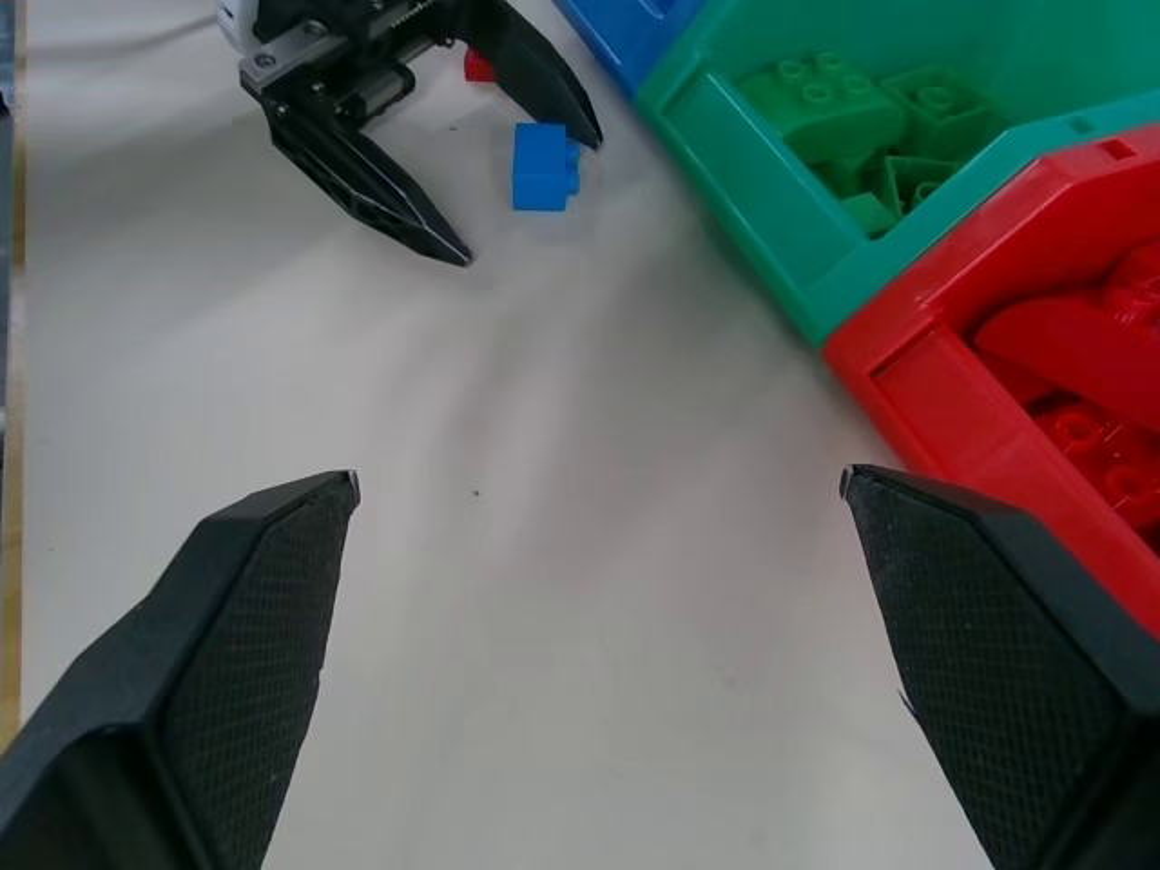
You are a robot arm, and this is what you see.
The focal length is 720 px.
**Question:** If the blue block located at (546,164) were shoved sideways into the green block located at (827,109), which side of the blue block located at (546,164) would take the hit, right or left, as the camera sees it?
**Answer:** right

**Question:** Which object has less sideways clearance from the picture's left border, the blue block located at (546,164) or the red block located at (1070,225)?
**Answer:** the blue block

**Question:** Which way would a fan aimed from the green block located at (827,109) at the red block located at (1070,225) push the air, left or right as seen by the camera?
**Answer:** right

